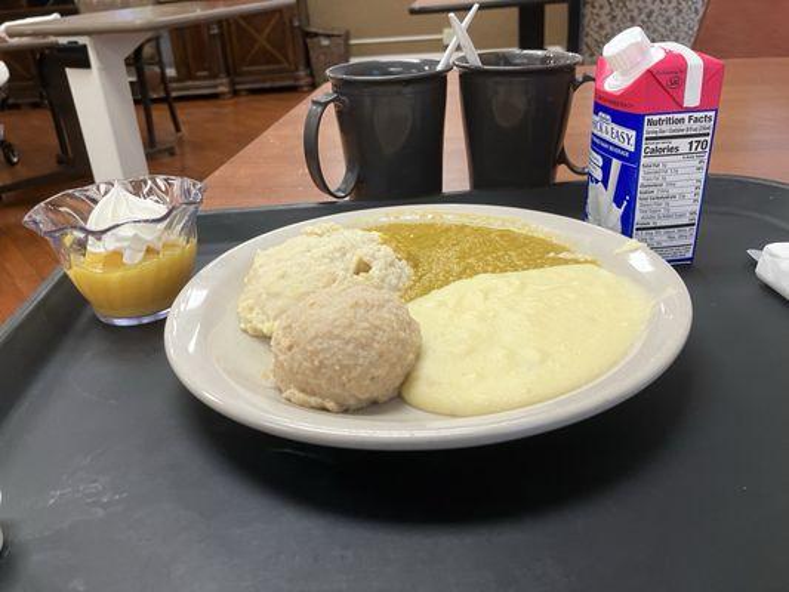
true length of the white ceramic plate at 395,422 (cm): 23.0
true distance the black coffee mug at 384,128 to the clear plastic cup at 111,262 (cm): 18.9
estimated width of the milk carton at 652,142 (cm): 6.2
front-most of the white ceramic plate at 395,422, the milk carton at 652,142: white ceramic plate
